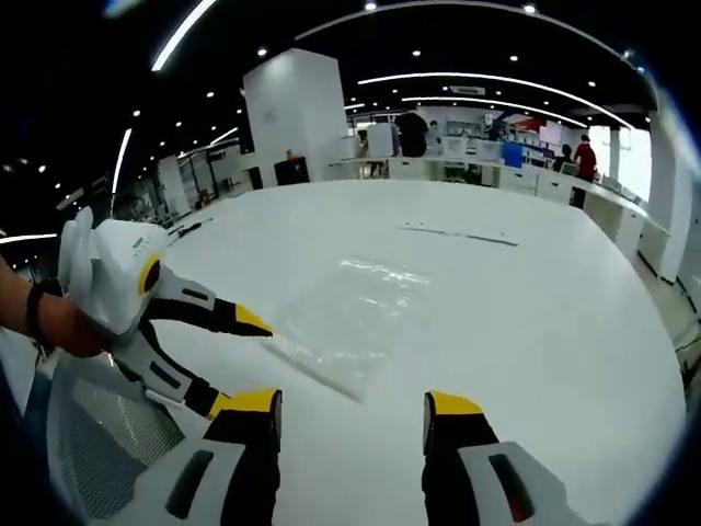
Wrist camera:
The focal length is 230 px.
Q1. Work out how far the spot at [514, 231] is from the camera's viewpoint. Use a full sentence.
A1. As far as I can tell, the spot at [514, 231] is 46.6 cm from the camera.

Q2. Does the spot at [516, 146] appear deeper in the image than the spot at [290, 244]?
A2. yes

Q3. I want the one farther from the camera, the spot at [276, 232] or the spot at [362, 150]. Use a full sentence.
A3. Between the spot at [276, 232] and the spot at [362, 150], the more distant from the lens is the spot at [362, 150].

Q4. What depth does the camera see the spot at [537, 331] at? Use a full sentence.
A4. Measured from the camera, the spot at [537, 331] is 22.6 cm away.

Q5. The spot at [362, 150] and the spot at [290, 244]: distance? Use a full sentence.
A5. The vector from the spot at [362, 150] to the spot at [290, 244] has a length of 229.4 cm.

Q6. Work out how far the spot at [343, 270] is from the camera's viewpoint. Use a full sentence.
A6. Seen from the camera, the spot at [343, 270] lies at a depth of 41.4 cm.

